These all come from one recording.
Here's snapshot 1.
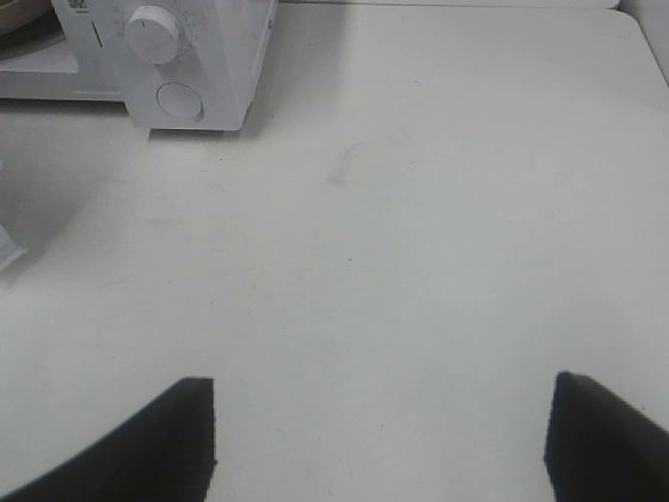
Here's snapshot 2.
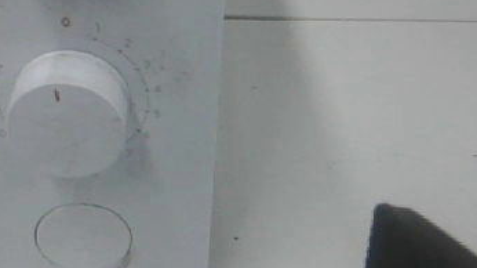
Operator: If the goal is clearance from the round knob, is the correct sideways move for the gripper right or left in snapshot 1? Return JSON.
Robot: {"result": "right"}
